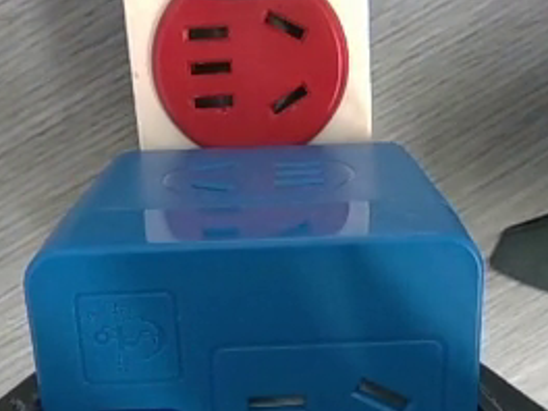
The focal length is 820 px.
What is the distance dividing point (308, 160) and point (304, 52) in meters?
0.024

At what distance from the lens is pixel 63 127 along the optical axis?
19.7 cm

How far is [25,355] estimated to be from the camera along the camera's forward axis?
214 millimetres

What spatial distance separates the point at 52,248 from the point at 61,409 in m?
0.022

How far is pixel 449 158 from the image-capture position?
9.04 inches

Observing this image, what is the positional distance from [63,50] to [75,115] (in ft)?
0.050

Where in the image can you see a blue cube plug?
(250,382)

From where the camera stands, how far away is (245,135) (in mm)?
157

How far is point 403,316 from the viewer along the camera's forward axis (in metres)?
0.104

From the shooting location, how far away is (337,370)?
10.6cm

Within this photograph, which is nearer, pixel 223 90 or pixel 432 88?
pixel 223 90

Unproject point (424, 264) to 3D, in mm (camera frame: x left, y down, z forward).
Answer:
(-19, 8, 102)

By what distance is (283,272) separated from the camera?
0.102 m

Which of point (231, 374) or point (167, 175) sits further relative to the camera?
point (167, 175)

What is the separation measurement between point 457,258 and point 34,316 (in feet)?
0.177

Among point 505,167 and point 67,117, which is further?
point 505,167

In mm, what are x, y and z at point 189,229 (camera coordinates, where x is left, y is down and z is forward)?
(11, 3, 107)

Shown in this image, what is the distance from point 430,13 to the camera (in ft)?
0.700
